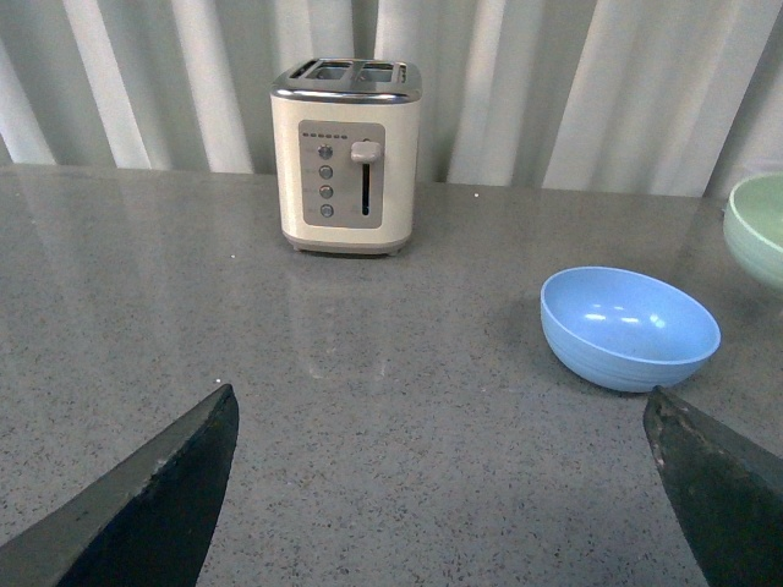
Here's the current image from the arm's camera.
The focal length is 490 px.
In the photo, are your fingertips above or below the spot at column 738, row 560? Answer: In the photo, the fingertips are above the spot at column 738, row 560.
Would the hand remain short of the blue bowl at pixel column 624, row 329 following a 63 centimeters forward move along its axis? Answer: nope
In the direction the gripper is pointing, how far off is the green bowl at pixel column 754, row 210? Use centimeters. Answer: Still 31.3 centimeters.
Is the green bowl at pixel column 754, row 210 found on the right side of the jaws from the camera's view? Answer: yep
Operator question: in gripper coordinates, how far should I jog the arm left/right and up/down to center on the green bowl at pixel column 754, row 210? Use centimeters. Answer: To line the gripper up with the green bowl at pixel column 754, row 210 in its own frame, it should move 29.8 centimeters right and 6.9 centimeters down.
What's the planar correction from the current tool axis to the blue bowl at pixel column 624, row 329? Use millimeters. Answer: In the gripper frame, pointing the fingers straight at the blue bowl at pixel column 624, row 329 calls for a shift of 196 millimeters right and 166 millimeters down.
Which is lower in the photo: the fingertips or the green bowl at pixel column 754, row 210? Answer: The fingertips are lower in the photo.
